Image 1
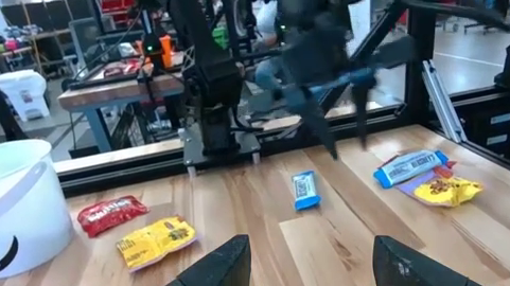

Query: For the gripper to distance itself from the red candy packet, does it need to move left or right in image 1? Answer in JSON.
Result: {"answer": "right"}
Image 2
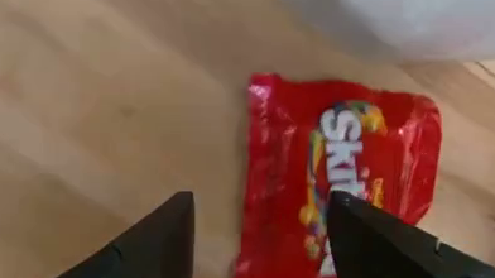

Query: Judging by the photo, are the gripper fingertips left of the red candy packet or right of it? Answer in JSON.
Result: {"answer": "left"}
